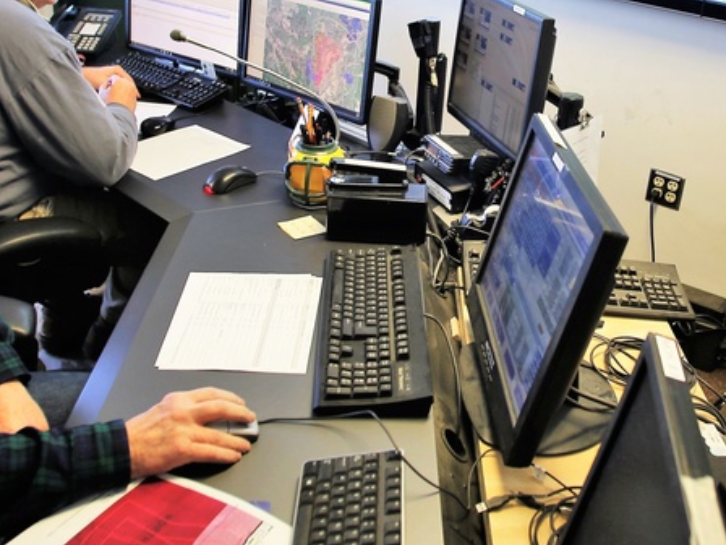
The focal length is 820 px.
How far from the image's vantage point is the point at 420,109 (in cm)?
221

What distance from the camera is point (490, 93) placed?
192cm

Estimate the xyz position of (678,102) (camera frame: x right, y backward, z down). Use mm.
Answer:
(1030, -2509, -550)

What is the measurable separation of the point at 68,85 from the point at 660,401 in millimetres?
1724

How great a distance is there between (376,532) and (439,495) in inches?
5.0

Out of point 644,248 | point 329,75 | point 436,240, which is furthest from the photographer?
point 644,248

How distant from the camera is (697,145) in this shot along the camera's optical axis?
8.28 ft

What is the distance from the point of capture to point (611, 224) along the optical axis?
0.86 meters

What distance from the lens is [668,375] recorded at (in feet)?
2.36

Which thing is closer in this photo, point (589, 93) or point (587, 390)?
point (587, 390)

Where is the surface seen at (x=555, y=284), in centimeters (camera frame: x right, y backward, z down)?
(24, -101, 1)

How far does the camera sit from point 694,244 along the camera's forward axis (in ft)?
8.76

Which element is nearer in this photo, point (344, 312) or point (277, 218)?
point (344, 312)

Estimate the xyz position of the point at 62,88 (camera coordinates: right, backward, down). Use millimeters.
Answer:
(-696, -2007, -442)

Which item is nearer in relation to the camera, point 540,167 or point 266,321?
point 540,167

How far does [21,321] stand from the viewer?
170 centimetres

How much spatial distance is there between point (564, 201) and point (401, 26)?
226cm

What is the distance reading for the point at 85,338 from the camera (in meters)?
2.52

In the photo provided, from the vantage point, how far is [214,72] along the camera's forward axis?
2.70 meters

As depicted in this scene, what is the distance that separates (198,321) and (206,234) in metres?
0.35

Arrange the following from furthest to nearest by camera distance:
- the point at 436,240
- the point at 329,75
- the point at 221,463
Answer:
the point at 329,75, the point at 436,240, the point at 221,463

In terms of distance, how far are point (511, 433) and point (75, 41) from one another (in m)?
2.47

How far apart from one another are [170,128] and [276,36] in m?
0.40
